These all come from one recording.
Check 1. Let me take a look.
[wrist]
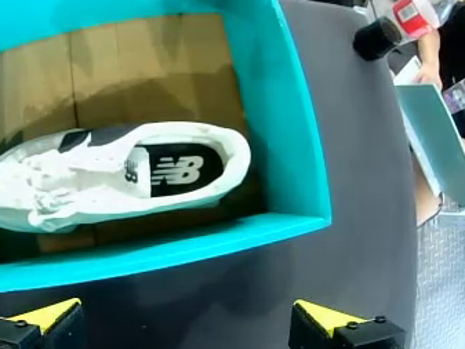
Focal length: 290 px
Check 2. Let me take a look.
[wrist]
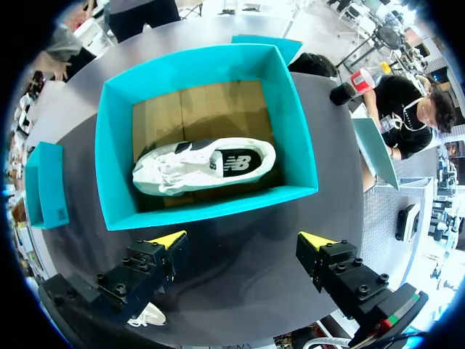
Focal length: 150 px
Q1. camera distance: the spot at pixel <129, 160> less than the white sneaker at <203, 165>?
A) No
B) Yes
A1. A)

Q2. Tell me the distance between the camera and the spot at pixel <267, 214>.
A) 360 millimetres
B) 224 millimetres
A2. A)

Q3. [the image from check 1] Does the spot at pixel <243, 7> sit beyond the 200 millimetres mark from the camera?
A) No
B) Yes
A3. B)

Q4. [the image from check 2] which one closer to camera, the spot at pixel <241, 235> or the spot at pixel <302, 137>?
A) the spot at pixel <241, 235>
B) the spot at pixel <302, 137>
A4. B)

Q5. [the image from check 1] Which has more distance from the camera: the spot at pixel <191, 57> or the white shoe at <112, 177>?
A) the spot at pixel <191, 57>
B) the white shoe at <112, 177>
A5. A)

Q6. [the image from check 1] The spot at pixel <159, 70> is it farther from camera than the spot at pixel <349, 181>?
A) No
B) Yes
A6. A)

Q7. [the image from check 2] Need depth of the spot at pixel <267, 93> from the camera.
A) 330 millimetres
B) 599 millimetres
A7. A)

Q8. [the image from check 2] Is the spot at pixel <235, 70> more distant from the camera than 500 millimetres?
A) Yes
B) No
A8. B)

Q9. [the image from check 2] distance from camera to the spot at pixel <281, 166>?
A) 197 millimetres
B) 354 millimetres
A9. B)

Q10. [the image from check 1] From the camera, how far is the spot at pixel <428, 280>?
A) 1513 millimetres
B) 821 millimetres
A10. A)

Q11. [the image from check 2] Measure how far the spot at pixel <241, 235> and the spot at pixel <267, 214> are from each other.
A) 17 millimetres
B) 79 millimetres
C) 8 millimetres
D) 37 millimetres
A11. B)

